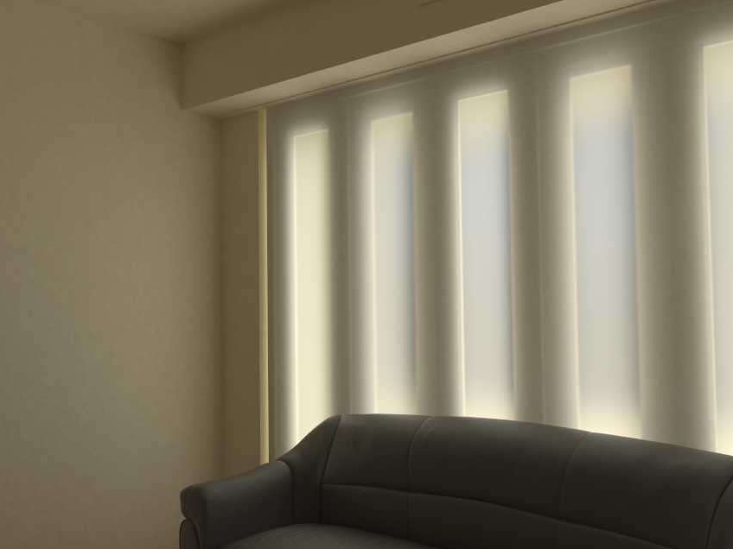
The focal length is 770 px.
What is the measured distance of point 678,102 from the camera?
3022 millimetres

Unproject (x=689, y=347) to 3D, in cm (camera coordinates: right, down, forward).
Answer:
(123, 28, 298)

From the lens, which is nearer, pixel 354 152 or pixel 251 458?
pixel 354 152

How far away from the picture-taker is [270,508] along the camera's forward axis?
346 cm

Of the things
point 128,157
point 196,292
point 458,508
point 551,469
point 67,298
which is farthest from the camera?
point 196,292

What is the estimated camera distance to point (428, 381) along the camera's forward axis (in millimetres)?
3729

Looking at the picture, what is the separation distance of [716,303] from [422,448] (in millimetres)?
1289

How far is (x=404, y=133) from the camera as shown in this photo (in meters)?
3.86

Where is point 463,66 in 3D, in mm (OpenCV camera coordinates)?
(459, -984, 3649)

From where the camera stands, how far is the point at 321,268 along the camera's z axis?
4192 mm

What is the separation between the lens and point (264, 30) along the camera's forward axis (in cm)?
412

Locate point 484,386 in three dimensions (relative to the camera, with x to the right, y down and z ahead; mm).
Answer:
(539, 513, 3533)

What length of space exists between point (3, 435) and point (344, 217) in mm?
2018

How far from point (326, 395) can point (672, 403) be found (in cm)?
181

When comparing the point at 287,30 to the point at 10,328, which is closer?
the point at 10,328

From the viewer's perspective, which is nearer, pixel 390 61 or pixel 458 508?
pixel 458 508

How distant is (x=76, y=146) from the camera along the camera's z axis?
4020mm

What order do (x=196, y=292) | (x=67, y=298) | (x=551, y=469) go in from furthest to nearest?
(x=196, y=292), (x=67, y=298), (x=551, y=469)

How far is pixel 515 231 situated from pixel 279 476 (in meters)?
1.56

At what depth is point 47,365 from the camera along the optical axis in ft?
12.6

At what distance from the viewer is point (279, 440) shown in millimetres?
4366

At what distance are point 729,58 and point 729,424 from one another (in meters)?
1.36

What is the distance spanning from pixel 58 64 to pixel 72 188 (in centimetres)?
65
